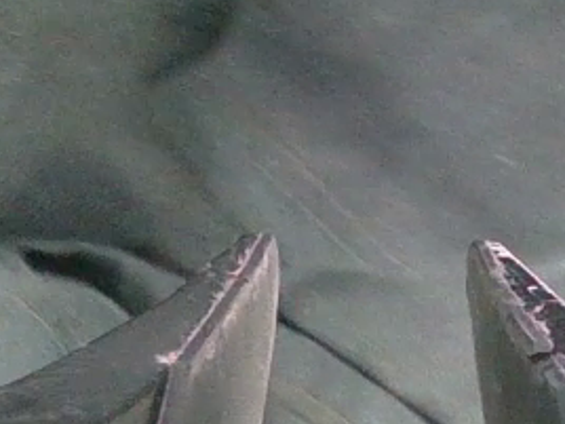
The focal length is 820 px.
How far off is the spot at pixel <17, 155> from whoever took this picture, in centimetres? 16.7 cm.
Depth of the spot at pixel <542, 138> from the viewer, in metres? 0.203 m.
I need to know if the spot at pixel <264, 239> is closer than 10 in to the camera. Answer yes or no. Yes.
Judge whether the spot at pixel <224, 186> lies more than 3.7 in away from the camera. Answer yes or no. Yes.
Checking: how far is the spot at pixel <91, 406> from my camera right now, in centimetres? 7.8 cm.
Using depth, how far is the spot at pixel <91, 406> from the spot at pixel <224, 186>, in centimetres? 10.8 cm.
